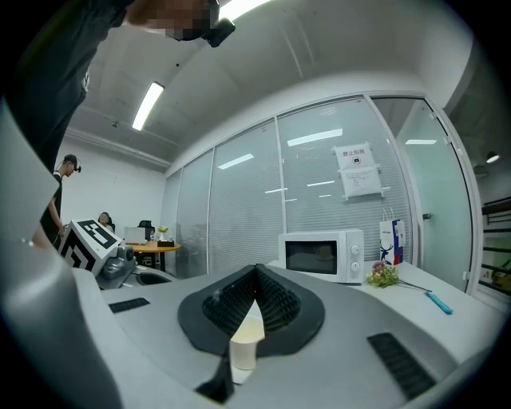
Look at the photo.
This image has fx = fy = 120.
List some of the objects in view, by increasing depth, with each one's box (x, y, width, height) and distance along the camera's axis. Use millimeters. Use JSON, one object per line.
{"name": "white microwave oven", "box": [279, 229, 85, 55], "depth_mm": 465}
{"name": "white paper sign", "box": [334, 142, 42, 29], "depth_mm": 814}
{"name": "wooden desk", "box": [128, 241, 53, 31], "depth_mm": 1362}
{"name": "black office chair", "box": [138, 220, 18, 20], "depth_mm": 2116}

